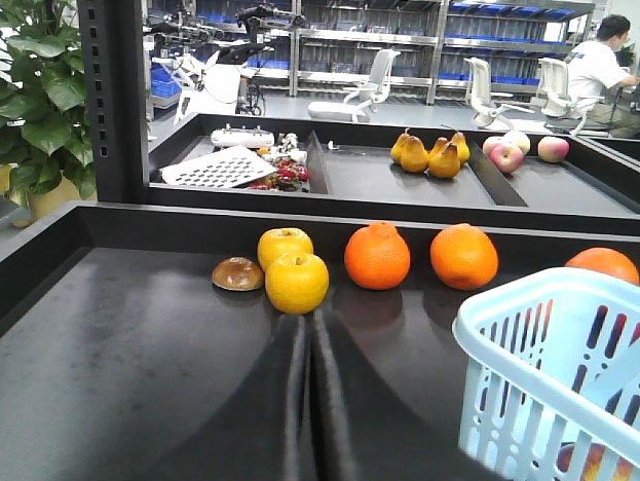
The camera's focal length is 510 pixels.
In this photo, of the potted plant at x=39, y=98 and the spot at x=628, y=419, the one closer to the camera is the spot at x=628, y=419.
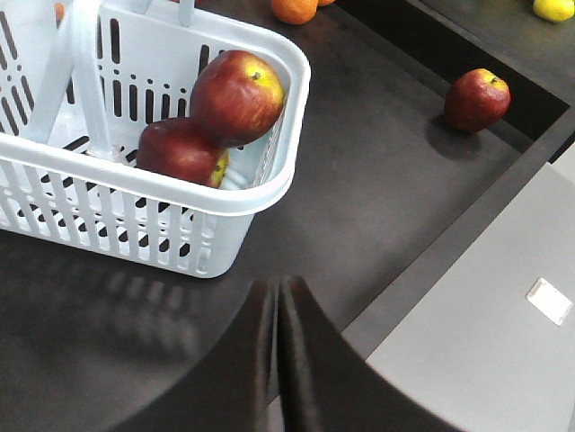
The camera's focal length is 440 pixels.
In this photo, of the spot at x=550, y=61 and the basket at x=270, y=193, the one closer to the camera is the basket at x=270, y=193.
